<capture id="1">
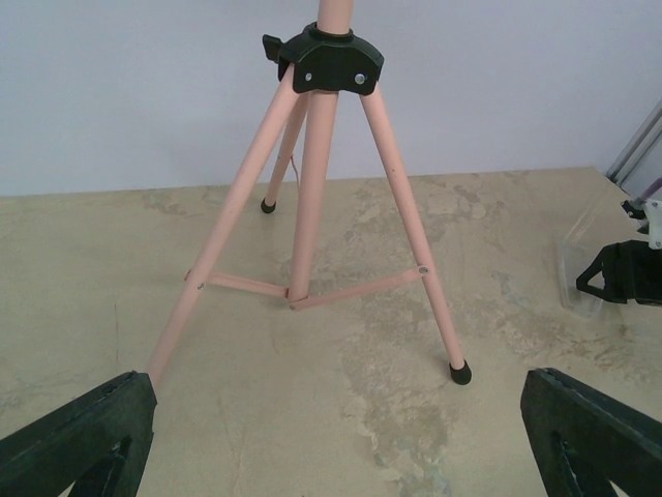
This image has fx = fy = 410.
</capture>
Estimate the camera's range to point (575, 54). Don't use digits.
Fifty-nine centimetres
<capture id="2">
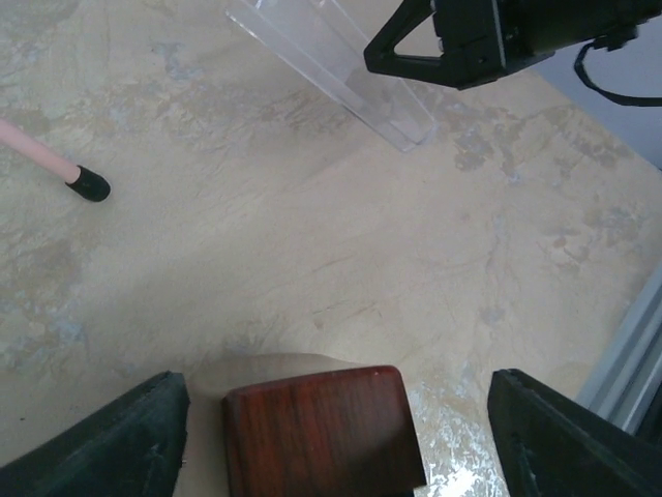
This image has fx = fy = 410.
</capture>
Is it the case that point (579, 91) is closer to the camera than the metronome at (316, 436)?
No
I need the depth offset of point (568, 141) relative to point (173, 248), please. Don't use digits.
Sixteen centimetres
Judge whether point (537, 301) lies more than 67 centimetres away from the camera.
No
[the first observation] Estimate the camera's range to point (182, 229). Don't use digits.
Fifty centimetres
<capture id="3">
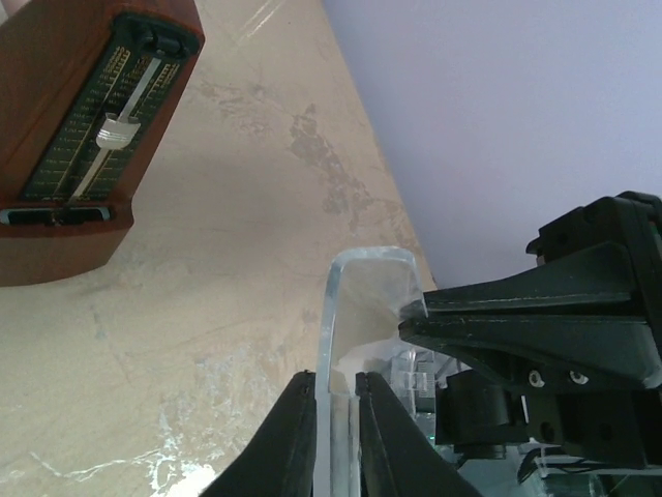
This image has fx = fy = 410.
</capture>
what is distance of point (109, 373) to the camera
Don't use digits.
Twenty-eight centimetres
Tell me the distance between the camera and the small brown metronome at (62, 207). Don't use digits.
Twenty-two centimetres
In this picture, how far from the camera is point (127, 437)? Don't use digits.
Twenty-seven centimetres
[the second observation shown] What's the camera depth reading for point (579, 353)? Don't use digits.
Thirty-three centimetres
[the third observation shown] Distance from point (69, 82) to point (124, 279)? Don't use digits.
Eighteen centimetres
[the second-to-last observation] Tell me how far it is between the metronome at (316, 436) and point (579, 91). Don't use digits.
Fifty-nine centimetres
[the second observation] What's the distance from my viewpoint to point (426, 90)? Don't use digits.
Forty-five centimetres
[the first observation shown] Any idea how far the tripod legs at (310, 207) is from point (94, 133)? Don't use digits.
Thirty-three centimetres
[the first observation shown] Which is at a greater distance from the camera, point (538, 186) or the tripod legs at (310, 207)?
Point (538, 186)
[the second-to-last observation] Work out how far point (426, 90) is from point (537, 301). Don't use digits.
Twenty-five centimetres
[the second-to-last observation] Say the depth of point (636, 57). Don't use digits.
Forty-eight centimetres
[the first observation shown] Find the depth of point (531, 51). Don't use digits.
Fifty-seven centimetres
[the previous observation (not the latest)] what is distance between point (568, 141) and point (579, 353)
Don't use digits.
Twenty-six centimetres
